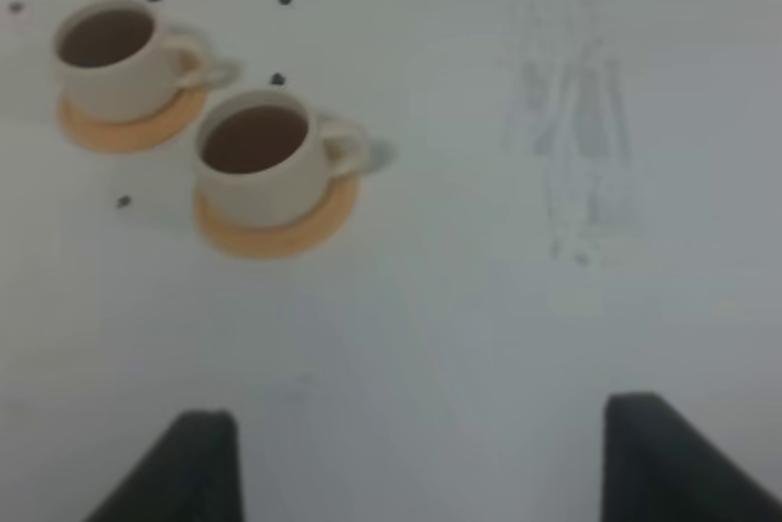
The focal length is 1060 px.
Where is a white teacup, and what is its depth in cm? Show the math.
Pixel: (267, 167)
Endpoints: (209, 202), (317, 113)
Size in pixels = sqrt((317 - 209)^2 + (202 - 113)^2) = 140 px
Physical size ≈ 5.9 cm
Depth = focal length * physical size / size in pixels = 1060 * 5.9 / 140 = 44.7 cm
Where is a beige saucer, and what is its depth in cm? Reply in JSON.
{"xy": [146, 132], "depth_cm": 50.2}
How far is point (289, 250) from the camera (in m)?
0.449
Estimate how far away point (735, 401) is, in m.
0.378
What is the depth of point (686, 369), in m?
0.389
